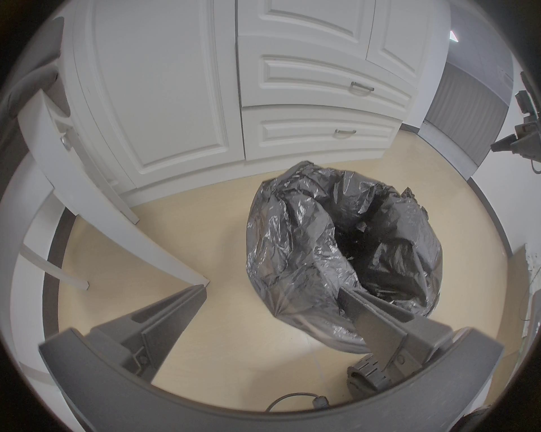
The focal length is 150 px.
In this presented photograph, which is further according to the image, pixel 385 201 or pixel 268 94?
pixel 268 94

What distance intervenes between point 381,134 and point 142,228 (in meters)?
1.082

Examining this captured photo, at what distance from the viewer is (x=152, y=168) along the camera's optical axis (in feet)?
1.227

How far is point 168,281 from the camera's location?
0.321 metres

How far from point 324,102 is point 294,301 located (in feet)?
1.707

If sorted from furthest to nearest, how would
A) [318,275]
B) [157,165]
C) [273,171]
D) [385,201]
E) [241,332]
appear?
[273,171]
[157,165]
[241,332]
[385,201]
[318,275]

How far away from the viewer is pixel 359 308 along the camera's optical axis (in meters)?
0.067

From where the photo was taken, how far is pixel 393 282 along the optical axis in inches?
5.00

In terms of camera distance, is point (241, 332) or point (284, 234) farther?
point (241, 332)

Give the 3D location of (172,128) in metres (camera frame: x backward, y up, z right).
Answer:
(-0.311, 0.236, -0.260)

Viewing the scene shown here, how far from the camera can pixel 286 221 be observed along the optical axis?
143 mm

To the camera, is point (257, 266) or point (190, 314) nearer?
point (190, 314)

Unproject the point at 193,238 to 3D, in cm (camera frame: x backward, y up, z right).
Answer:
(-39.8, -6.6, -22.1)

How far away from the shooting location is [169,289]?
12.21 inches

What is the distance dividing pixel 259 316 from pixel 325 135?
2.012ft

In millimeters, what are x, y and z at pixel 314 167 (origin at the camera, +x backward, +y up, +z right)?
(-201, 72, 65)

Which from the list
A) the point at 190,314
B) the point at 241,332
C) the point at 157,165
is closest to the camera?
the point at 190,314

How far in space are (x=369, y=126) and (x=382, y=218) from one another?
574mm

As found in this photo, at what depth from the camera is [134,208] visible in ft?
1.481

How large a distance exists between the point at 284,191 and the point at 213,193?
40.6 cm

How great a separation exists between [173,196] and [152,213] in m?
0.103

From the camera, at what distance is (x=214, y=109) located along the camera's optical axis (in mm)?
314

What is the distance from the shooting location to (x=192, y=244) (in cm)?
38.8
